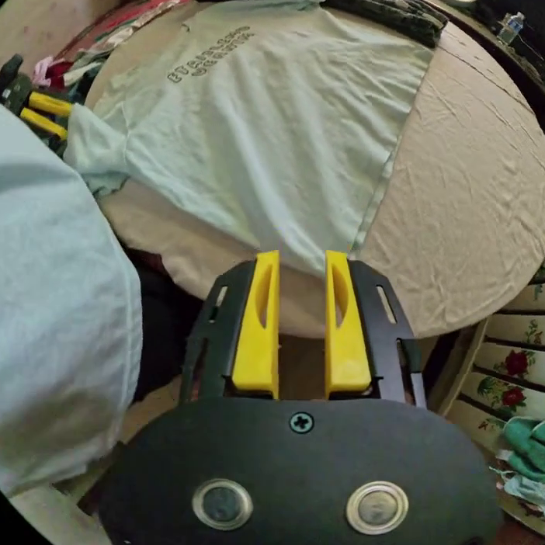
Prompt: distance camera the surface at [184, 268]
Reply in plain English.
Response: That's 22 cm.

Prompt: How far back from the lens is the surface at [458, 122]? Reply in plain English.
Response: 22 cm.

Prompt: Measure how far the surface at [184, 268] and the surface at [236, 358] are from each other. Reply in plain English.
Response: Roughly 18 cm in a straight line.

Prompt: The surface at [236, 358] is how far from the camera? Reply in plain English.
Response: It's 7 cm away.

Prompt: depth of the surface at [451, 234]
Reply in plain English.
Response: I'd say 21 cm.

